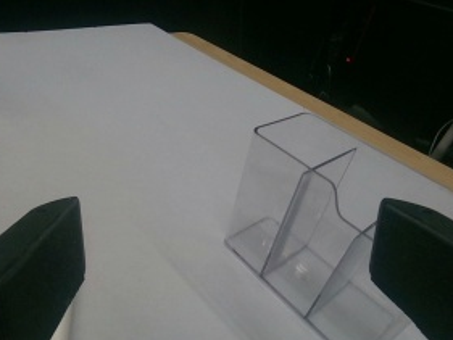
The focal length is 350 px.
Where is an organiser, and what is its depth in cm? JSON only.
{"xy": [318, 179], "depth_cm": 18.8}
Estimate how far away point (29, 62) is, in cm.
50.3
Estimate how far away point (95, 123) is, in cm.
39.6
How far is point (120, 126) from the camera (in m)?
0.398
